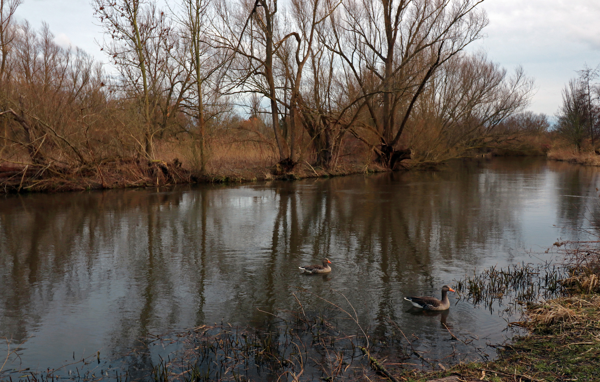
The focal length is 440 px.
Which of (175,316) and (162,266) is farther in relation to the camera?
(162,266)

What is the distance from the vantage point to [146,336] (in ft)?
16.4

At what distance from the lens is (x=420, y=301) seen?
18.4ft

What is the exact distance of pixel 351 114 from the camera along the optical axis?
26297 mm

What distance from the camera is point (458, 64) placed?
36.4 m

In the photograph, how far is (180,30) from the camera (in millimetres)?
21453

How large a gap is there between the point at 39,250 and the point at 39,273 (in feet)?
5.76

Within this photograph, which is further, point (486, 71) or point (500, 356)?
point (486, 71)

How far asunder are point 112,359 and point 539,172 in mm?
30297

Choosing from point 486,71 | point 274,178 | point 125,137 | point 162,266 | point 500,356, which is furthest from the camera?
point 486,71

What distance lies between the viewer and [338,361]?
4320 mm

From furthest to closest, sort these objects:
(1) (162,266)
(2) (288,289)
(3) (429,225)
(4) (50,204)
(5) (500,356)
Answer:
1. (4) (50,204)
2. (3) (429,225)
3. (1) (162,266)
4. (2) (288,289)
5. (5) (500,356)

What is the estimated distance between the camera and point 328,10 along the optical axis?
2489 cm

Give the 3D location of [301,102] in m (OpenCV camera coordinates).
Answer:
(0.11, -4.88, 24.00)

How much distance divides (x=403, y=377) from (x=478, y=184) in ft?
63.9

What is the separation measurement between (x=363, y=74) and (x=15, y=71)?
1994 centimetres

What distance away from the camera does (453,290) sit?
5871mm

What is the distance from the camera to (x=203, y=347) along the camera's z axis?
4.67m

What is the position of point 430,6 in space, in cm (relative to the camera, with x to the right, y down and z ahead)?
(835, -1178, 2789)

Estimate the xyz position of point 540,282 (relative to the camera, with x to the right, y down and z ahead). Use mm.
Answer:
(3706, 1406, 6730)

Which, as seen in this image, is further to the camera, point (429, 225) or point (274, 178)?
point (274, 178)

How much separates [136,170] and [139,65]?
493 centimetres

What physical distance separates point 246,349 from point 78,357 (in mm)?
1739
